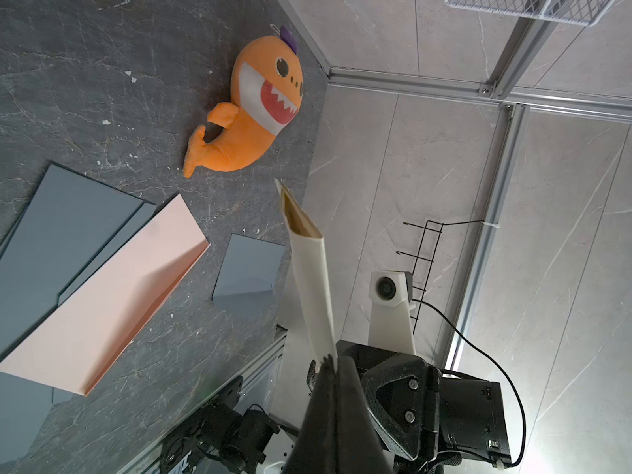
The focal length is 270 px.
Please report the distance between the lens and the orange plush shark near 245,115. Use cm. approx. 38.3 centimeters
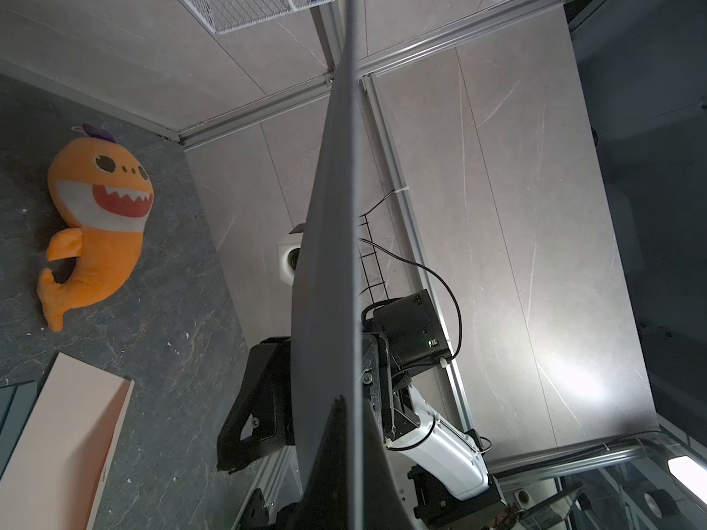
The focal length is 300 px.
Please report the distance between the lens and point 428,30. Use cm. approx. 65.3 centimeters
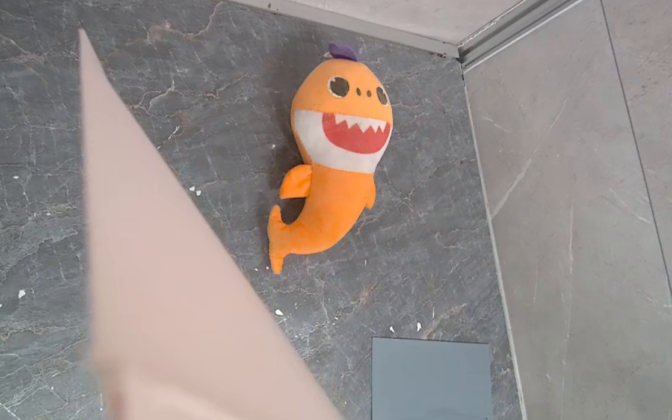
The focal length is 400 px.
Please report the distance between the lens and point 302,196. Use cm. approx. 44.7 centimeters
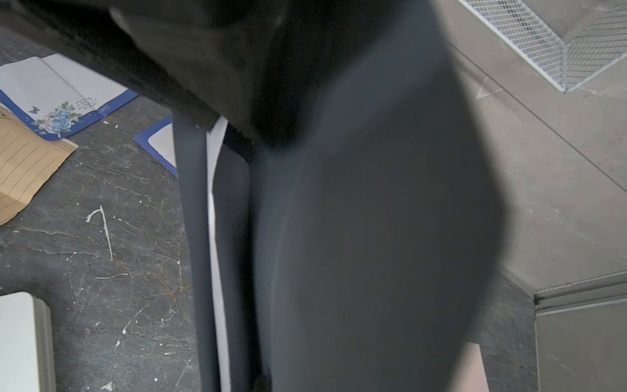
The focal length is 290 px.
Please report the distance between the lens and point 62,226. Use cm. approx. 31.0 centimeters
